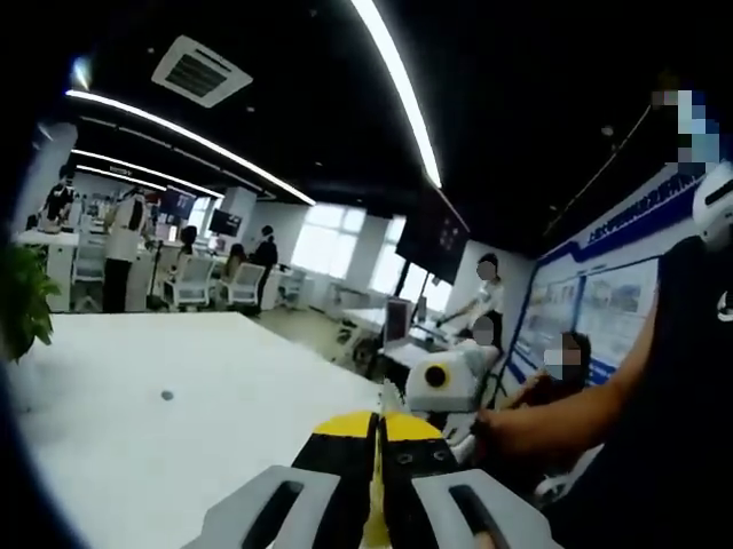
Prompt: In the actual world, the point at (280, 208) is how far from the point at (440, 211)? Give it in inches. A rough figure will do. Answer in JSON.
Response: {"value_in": 227}

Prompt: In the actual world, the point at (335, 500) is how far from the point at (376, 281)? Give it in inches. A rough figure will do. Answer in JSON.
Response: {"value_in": 191}

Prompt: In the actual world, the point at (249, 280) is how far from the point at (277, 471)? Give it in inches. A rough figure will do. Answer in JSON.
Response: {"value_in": 126}

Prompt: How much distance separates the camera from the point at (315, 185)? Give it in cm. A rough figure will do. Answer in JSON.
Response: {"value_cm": 444}

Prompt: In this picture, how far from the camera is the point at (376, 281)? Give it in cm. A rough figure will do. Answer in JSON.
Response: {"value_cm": 489}

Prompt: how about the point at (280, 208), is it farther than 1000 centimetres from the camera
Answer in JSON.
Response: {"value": false}

